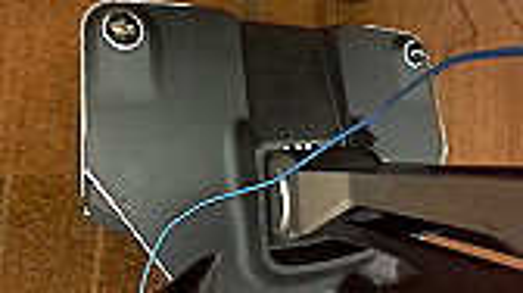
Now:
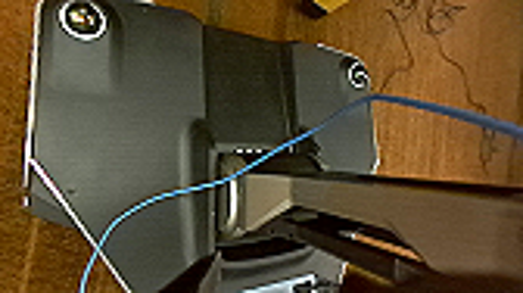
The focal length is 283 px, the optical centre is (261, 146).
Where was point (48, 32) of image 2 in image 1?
[93, 47]
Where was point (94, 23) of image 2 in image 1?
[133, 32]
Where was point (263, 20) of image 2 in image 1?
[301, 9]
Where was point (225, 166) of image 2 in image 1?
[274, 166]
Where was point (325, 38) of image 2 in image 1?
[371, 19]
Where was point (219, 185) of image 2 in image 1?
[269, 186]
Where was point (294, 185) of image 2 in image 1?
[353, 182]
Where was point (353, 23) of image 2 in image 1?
[401, 0]
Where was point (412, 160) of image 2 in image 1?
[485, 145]
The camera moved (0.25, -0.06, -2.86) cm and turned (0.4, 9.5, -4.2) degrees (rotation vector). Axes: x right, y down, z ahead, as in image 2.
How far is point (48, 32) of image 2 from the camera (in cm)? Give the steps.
Match in image 1: (93, 47)
Lens distortion: small
With the camera's turn undone = (93, 47) rotated by (-0.4, -9.5, 4.2) degrees = (32, 22)
Parallax in x = 32 - 48 = -16 px
Pixels from centre = 32 - 261 = -229 px
Depth = (focal length * move right - pixels from centre * move ahead) / parallax = (283 * 0.25 - (-229) * (-2.86)) / (-16) = (70.75 - 654.94) / (-16) = -584.19 / (-16) = 36.5 cm
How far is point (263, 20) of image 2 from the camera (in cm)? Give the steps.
Match in image 1: (301, 9)
Lens distortion: small
With the camera's turn undone = (301, 9) rotated by (-0.4, -9.5, 4.2) degrees = (263, 15)
Parallax in y = 15 - 20 = -5 px, too small to triangulate
Depth by eye: about 84.2 cm
